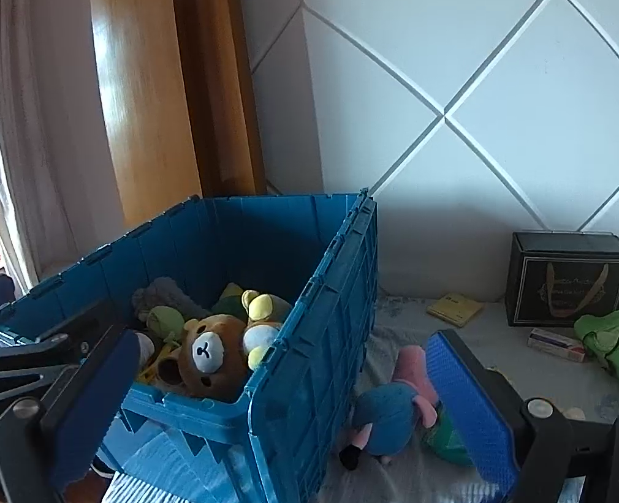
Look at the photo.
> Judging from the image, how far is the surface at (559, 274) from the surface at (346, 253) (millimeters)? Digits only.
500
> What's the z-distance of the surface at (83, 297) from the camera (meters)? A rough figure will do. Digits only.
0.51
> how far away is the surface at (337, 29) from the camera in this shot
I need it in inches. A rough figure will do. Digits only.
29
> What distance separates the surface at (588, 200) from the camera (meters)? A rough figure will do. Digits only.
0.69
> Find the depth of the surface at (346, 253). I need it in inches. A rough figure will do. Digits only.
20
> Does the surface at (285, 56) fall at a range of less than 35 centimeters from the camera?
No
